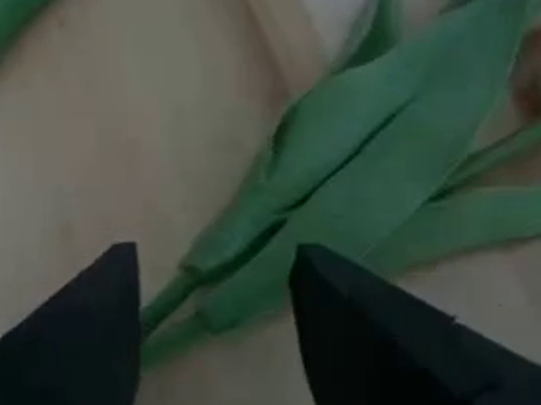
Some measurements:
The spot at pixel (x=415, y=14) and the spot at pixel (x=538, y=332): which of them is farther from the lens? The spot at pixel (x=415, y=14).
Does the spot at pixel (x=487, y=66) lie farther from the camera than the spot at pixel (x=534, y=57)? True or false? False.
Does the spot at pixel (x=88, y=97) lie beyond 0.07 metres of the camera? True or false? True.
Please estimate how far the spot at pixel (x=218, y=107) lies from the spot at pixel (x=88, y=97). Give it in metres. 0.032 metres.
